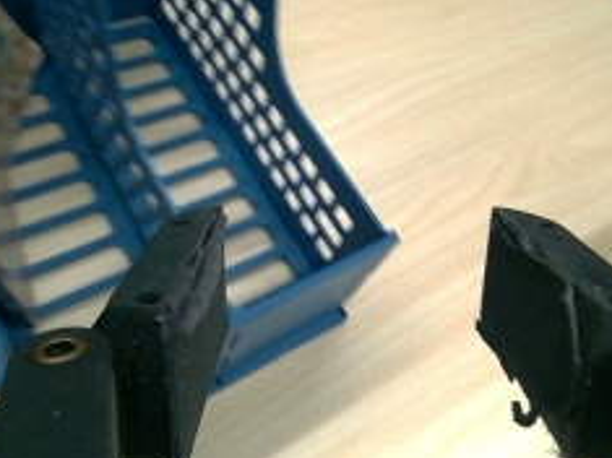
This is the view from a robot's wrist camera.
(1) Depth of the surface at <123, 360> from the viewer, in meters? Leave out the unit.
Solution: 0.072
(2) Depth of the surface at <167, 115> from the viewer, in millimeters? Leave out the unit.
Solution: 376
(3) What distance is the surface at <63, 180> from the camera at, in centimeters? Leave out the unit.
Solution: 33.6
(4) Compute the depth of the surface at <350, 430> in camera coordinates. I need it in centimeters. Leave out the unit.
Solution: 31.0
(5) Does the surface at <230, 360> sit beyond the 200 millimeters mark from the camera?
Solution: Yes
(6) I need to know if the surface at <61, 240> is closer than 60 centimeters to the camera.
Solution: Yes
